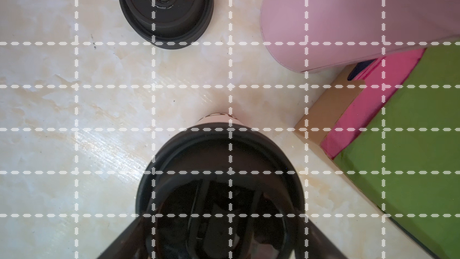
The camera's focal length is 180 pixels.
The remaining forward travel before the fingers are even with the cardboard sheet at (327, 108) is 101 mm.
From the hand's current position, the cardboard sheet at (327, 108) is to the right.
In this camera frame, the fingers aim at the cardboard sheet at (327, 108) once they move up.
